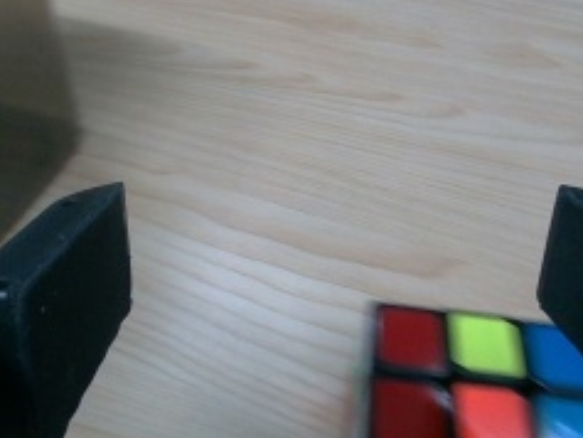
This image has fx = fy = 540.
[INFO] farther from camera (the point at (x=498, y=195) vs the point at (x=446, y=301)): The point at (x=498, y=195)
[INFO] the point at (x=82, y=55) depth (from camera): 31 cm
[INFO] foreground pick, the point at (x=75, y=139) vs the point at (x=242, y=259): The point at (x=242, y=259)
